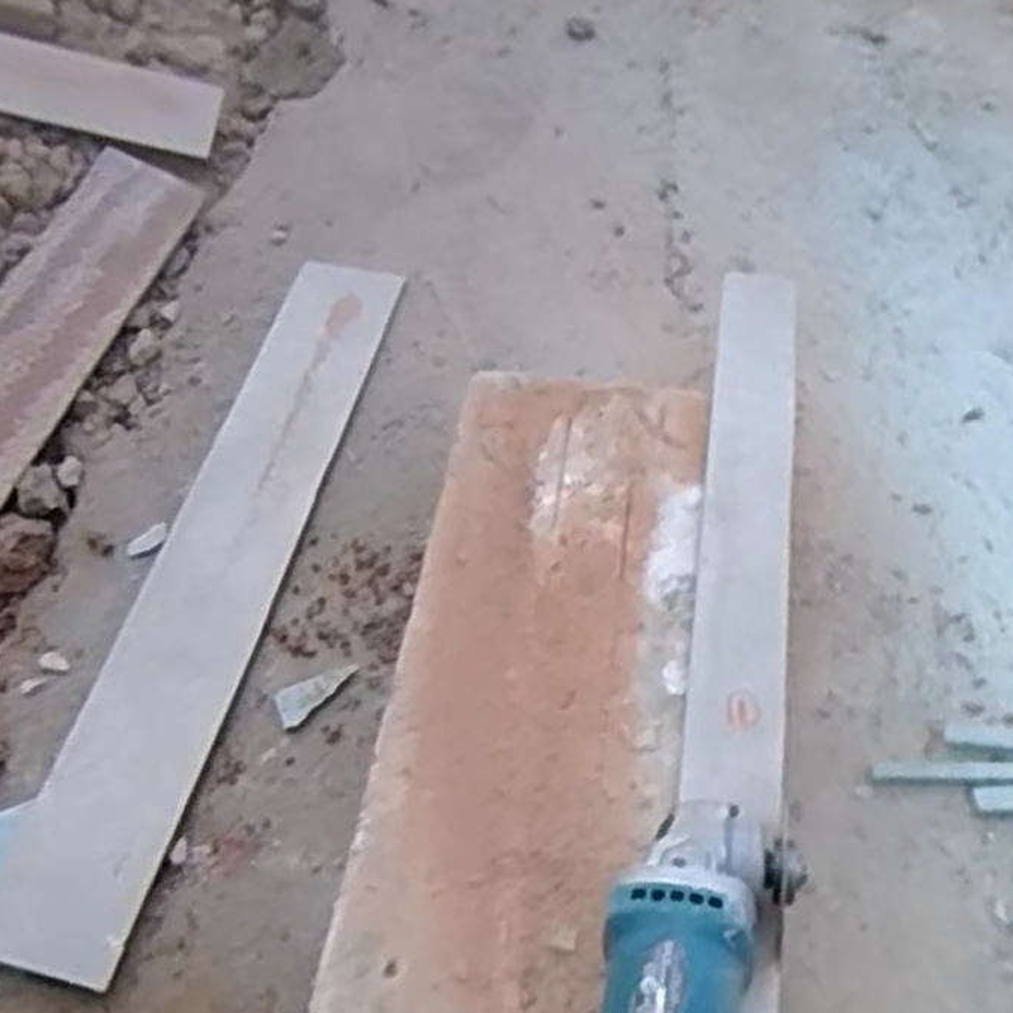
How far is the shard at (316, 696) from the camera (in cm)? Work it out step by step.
Edge pixels: (272, 704), (358, 669)
True size ≈ 6.2 cm
Apparent size = sqrt((358 - 272)^2 + (704 - 669)^2) = 93 px
Focal length ≈ 1100 px
Distance = focal length * true size / apparent size = 1100 * 6.2 / 93 = 73.3 cm
